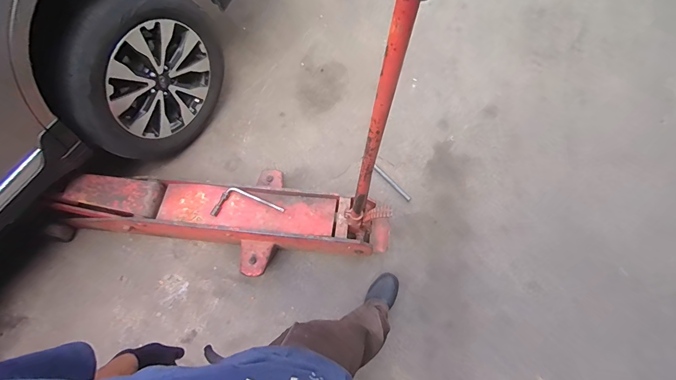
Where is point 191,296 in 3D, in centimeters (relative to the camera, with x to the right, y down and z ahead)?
(-65.1, 47.3, 150.8)

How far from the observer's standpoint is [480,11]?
216.6 centimetres

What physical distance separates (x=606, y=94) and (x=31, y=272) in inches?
122.06

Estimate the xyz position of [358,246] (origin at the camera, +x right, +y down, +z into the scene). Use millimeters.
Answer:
(81, 223, 1331)

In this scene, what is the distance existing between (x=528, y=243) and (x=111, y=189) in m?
1.800

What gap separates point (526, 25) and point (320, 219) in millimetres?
1830

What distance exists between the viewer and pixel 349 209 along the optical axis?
4.295 ft

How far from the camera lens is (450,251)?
1544 mm

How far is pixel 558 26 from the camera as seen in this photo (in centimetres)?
208.5

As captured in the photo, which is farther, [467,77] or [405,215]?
[467,77]

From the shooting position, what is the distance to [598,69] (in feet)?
7.052

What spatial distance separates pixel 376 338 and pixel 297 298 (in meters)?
0.555

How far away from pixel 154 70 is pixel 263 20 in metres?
1.018

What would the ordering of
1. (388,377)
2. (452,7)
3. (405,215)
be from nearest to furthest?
1. (388,377)
2. (405,215)
3. (452,7)

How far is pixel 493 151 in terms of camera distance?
1.689 m

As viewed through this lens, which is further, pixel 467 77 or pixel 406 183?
pixel 467 77

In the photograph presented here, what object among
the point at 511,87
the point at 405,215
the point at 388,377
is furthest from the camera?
the point at 511,87

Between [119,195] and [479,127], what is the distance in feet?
5.625

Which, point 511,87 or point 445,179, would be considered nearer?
point 445,179

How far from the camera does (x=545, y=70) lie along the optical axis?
1.938 m

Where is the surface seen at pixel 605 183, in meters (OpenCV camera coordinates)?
(1.394, -0.035, 1.770)

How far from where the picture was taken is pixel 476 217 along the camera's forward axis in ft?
5.193

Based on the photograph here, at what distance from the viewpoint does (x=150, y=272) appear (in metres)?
1.567
